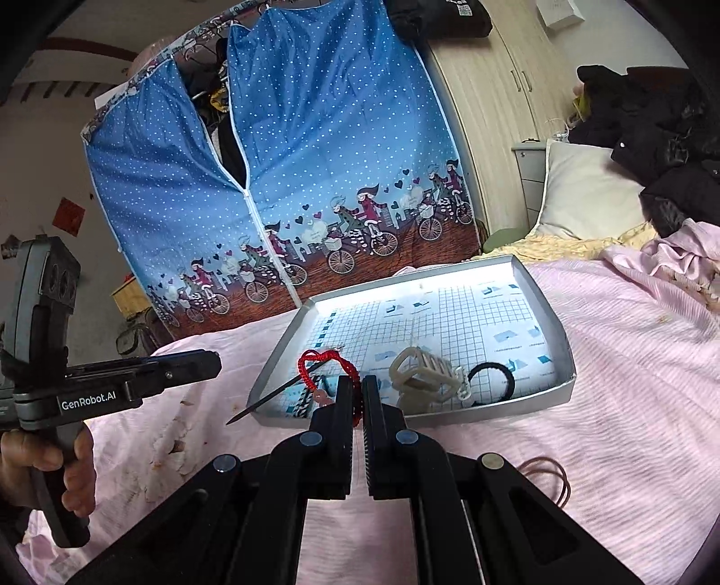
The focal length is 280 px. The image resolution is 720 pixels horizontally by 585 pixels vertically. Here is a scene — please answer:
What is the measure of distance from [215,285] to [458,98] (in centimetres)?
125.4

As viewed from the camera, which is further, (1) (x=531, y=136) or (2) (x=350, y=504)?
(1) (x=531, y=136)

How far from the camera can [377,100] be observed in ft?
2.386

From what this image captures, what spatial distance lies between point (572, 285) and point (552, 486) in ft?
0.878

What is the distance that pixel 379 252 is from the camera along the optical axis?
1009 mm

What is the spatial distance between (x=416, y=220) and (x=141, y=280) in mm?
1310

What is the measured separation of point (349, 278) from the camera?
1.061 metres

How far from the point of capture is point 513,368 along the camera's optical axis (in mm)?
245

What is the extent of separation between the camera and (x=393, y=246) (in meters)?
1.001

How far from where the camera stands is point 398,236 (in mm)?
983

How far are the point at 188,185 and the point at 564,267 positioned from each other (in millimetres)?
1203

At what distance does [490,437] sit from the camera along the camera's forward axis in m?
0.199

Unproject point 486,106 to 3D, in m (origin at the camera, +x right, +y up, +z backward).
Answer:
(0.514, 0.814, -0.771)

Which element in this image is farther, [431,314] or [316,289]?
[316,289]

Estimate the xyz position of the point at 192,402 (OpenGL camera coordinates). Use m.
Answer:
(-0.268, -0.146, -0.380)

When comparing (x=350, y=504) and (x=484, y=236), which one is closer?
(x=350, y=504)

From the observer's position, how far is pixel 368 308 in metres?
0.447
